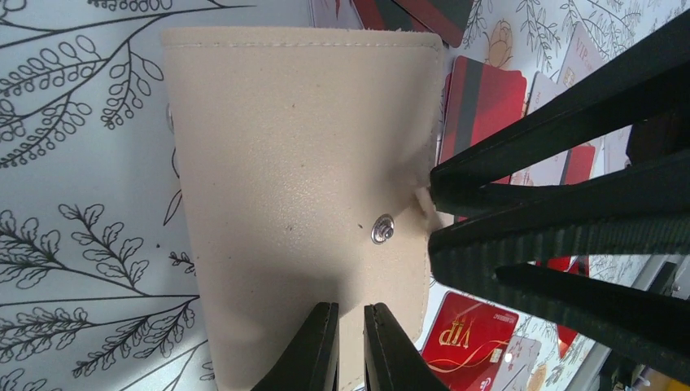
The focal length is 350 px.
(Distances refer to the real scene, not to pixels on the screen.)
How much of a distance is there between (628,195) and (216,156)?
74 millimetres

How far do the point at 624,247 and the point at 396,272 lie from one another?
58 millimetres

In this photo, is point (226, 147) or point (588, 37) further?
point (588, 37)

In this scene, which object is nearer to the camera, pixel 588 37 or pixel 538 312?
pixel 538 312

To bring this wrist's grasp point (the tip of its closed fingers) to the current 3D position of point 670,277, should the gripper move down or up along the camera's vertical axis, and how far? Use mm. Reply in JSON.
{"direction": "down", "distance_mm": 65}

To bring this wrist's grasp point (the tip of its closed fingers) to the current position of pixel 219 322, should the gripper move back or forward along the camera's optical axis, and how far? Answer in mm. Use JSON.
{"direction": "back", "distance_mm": 21}

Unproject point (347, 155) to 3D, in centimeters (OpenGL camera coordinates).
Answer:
(0.0, 0.9, -8.3)

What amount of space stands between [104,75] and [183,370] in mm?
74

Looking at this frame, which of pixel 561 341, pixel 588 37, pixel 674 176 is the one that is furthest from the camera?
pixel 561 341

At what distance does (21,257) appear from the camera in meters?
0.067

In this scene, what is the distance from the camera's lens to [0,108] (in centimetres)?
6.1

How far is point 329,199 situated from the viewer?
3.24 inches

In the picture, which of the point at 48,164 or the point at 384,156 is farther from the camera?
the point at 384,156

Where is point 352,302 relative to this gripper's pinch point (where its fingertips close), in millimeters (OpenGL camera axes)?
(0, 4, -3)

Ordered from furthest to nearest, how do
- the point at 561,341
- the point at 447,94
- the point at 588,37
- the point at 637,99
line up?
the point at 561,341, the point at 588,37, the point at 447,94, the point at 637,99

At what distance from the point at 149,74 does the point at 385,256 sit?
74 millimetres

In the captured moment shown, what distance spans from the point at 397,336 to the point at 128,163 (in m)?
0.067

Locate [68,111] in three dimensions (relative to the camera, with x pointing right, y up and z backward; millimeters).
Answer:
(-53, 16, -67)

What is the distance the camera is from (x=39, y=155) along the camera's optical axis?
2.59 inches

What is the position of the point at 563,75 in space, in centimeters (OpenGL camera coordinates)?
(11.3, 6.2, -18.2)

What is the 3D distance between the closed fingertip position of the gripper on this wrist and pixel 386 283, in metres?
0.017

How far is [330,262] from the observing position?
0.088 m

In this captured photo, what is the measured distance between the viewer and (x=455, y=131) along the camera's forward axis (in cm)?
13.7

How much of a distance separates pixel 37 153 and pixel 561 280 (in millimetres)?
116

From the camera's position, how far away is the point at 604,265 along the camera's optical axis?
0.298m

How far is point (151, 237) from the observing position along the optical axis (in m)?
0.081

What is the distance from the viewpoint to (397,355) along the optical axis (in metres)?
0.063
